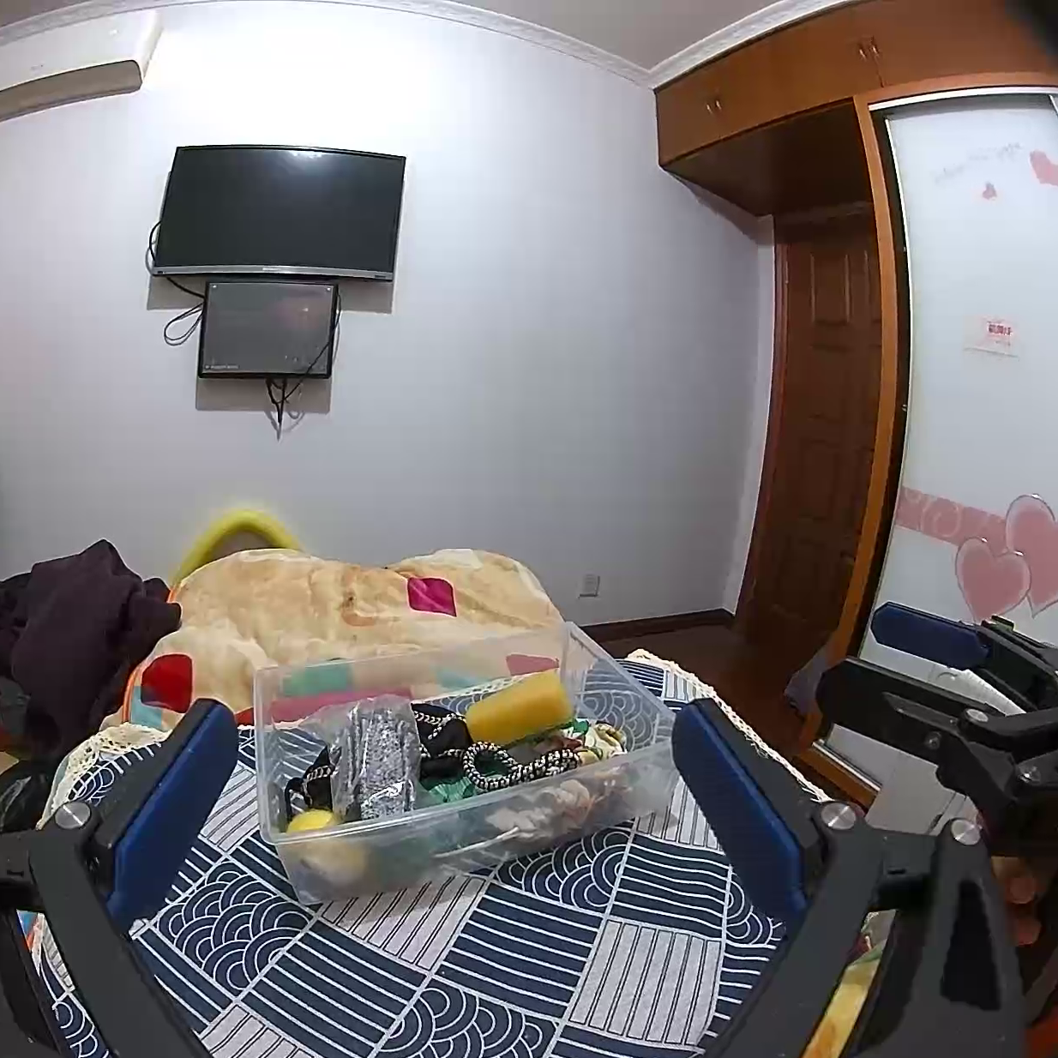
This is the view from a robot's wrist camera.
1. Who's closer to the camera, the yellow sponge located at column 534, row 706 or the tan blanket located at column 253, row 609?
That's the yellow sponge.
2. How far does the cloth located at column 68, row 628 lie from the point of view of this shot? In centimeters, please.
Roughly 59.2 centimeters.
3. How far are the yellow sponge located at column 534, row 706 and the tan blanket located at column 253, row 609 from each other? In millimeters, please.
It's about 621 millimeters.
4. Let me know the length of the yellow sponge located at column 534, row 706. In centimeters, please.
6.4 centimeters end to end.
